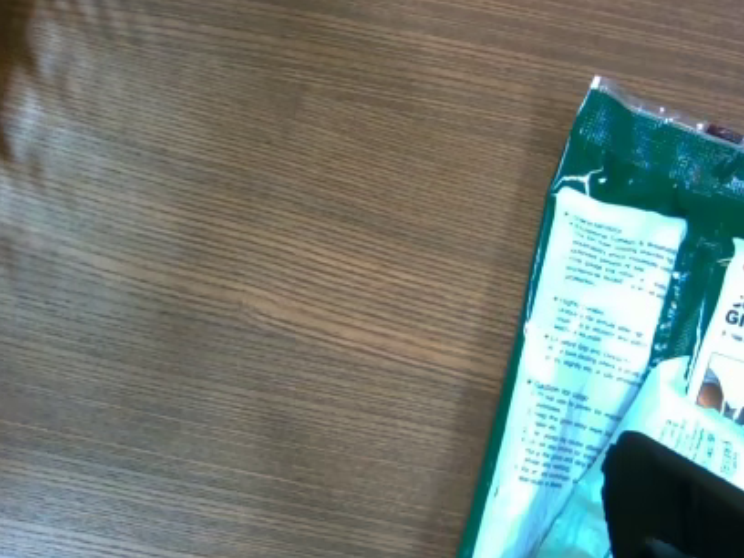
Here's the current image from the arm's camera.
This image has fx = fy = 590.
To push the green glove package off the nearer of the photo's left and right edges, which side of it do I poke, left or right?
A: left
B: right
A
In a list sorted by decreasing x-coordinate, would an object exactly at the image centre come after or before the green glove package?
A: after
B: before
A
